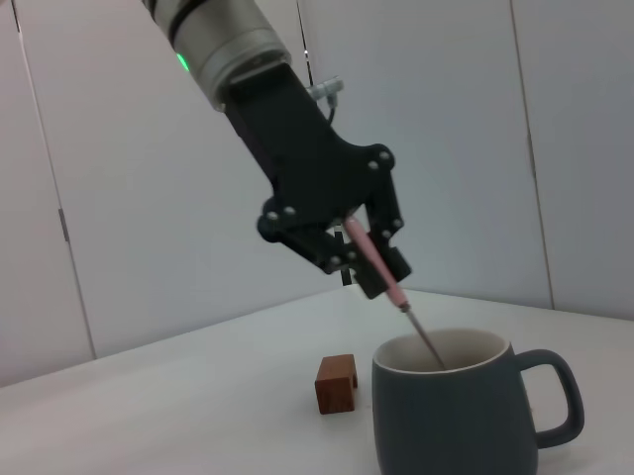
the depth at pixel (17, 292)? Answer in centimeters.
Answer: 81.7
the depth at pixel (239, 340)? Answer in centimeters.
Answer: 79.9
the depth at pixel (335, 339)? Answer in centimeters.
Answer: 73.2
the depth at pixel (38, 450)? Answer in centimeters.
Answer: 53.9
